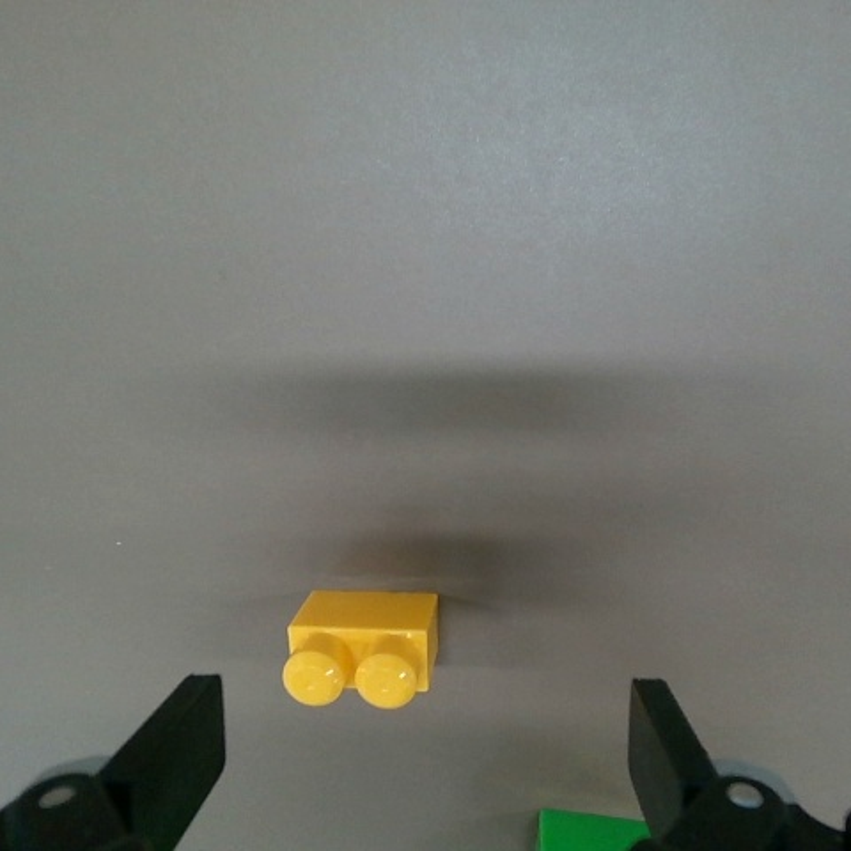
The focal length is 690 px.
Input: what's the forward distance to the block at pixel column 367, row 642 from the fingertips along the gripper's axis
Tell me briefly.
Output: 13.2 cm.
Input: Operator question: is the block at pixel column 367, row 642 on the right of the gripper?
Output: No.
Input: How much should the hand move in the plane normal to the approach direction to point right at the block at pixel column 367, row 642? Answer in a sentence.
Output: Move 3.6 cm left and 4.1 cm down.
